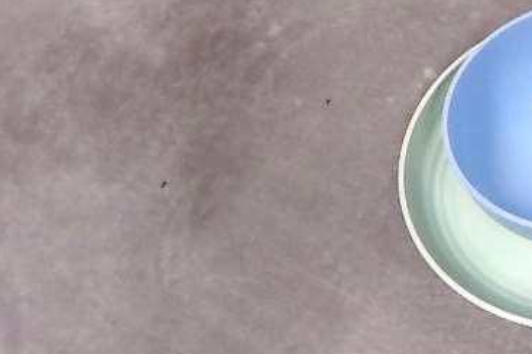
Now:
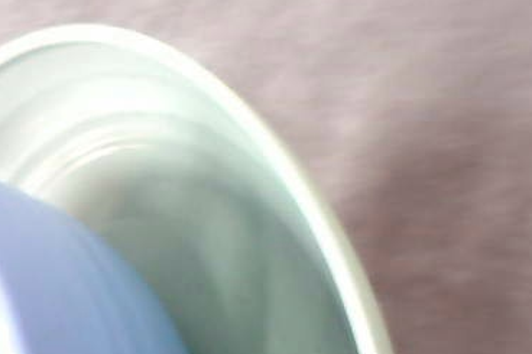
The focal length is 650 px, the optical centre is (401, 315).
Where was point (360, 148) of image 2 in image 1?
out of view
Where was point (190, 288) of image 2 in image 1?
out of view
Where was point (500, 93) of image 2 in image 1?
out of view
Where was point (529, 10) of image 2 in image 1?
out of view
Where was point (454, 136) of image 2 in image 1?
out of view
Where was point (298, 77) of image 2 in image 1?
out of view
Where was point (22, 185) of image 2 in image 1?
out of view
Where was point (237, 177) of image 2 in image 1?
out of view
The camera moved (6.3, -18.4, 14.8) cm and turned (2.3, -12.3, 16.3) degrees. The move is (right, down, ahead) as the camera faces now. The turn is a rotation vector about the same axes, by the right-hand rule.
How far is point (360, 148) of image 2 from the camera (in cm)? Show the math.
Match in image 1: out of view, so can't triangulate
Depth ≈ 32.3 cm
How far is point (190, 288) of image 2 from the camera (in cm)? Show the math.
Match in image 1: out of view, so can't triangulate
Depth ≈ 16.1 cm
